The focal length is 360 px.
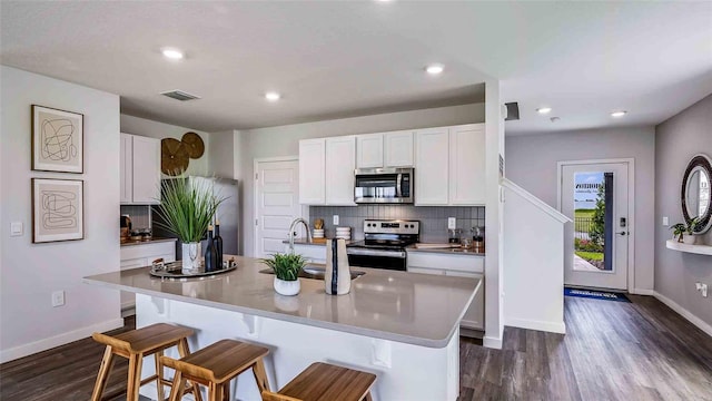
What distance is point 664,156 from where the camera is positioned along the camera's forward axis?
191 inches

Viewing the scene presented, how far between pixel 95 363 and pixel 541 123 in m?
5.75

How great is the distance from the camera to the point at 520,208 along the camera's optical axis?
3941 mm

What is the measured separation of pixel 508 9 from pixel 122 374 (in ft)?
12.1

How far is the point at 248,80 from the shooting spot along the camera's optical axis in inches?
132

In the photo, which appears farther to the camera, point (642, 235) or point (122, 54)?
point (642, 235)

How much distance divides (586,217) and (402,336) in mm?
5498

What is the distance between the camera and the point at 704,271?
12.3 ft

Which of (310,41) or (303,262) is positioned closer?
(303,262)

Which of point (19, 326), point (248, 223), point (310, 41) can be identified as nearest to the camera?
point (310, 41)

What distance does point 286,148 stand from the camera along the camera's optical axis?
5.32 metres

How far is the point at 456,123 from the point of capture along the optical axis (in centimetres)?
413

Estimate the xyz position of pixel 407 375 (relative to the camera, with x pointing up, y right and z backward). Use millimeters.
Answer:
(-846, 250, -1747)

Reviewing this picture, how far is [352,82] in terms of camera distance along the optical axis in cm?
338

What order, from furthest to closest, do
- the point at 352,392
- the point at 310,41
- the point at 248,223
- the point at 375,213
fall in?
1. the point at 248,223
2. the point at 375,213
3. the point at 310,41
4. the point at 352,392

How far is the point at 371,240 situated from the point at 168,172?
10.0 feet

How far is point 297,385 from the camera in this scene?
1.54 meters

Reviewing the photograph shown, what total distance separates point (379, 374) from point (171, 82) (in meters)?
3.14

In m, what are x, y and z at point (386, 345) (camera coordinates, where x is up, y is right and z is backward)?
(-0.70, 0.15, -1.75)

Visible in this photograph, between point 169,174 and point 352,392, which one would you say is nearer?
point 352,392

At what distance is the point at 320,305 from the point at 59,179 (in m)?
3.12

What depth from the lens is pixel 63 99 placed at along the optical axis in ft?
11.1

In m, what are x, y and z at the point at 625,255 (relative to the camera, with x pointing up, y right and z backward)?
(-0.82, 4.03, -5.40)
